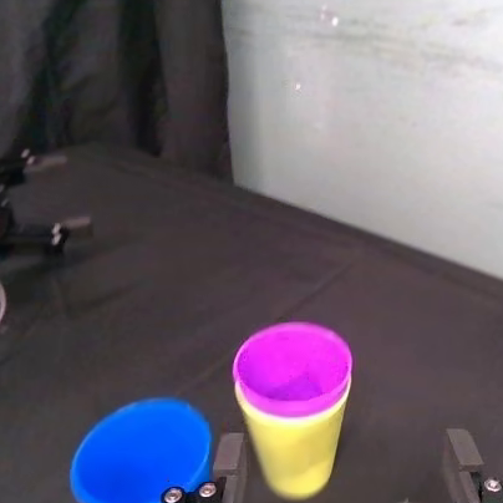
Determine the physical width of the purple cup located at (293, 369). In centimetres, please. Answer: To fit around the purple cup located at (293, 369), the fingers should spread 6.3 centimetres.
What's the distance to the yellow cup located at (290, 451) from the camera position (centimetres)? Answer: The distance from the camera to the yellow cup located at (290, 451) is 26.3 centimetres.
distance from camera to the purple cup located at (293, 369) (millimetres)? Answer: The purple cup located at (293, 369) appears at a camera distance of 301 millimetres.
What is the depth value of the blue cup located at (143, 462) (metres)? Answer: The blue cup located at (143, 462) sits 0.274 metres from the camera.
